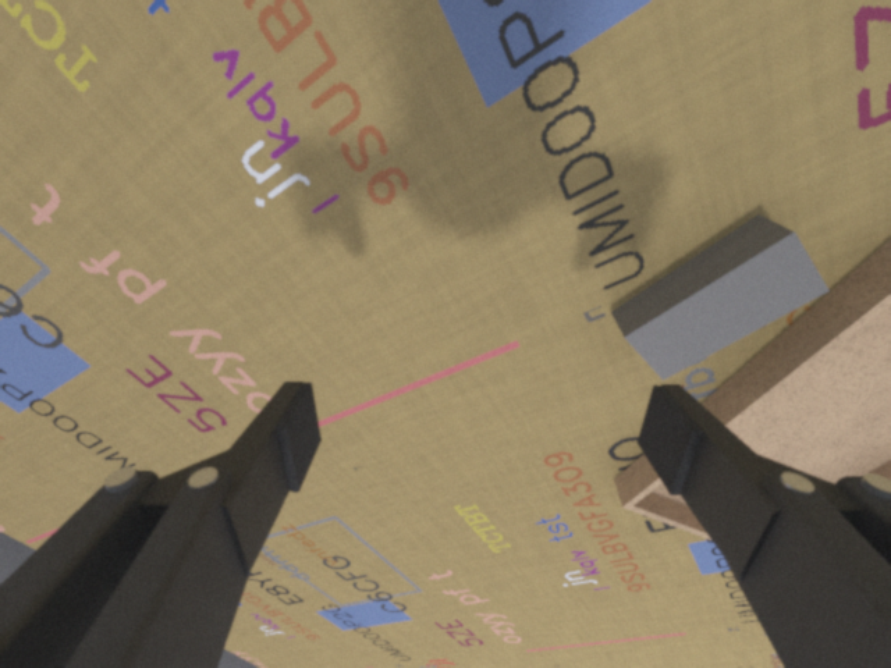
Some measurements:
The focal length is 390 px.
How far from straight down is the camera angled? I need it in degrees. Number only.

33

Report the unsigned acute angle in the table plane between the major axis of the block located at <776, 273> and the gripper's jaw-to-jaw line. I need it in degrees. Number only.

46

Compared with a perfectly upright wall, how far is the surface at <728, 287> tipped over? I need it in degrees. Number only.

90

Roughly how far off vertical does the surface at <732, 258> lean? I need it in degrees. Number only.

0

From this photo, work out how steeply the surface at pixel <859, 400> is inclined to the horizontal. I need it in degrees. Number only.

0

